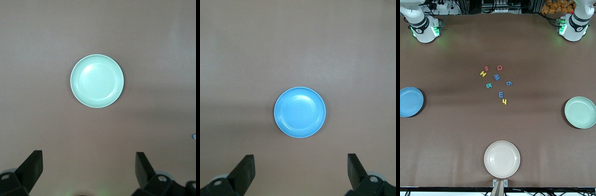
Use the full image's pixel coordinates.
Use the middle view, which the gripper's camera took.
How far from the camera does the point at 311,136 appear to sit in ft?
2.089

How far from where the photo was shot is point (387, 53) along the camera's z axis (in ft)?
1.997

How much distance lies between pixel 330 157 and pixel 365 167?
0.529 feet

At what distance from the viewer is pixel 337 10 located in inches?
23.64

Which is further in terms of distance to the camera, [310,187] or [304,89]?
[310,187]

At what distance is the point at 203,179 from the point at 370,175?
74.4cm

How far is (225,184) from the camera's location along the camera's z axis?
0.346 ft

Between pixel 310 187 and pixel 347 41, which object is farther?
pixel 310 187

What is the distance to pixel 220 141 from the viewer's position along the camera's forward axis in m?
0.643

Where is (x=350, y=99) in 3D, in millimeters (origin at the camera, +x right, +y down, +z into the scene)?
(211, 6, 624)

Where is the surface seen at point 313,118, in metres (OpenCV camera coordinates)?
(0.062, 0.080, 0.625)

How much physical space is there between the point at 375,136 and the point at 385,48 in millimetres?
362

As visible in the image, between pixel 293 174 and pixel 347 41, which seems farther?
pixel 293 174

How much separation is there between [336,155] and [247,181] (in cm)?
56.8

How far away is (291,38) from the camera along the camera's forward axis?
0.611 m

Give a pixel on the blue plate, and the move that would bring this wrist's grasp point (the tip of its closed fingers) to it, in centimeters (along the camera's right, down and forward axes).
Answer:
(299, 112), offset (0.3, -0.3, 46.2)

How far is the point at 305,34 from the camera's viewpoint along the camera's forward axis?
0.609 metres

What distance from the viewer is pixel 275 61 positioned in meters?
0.618
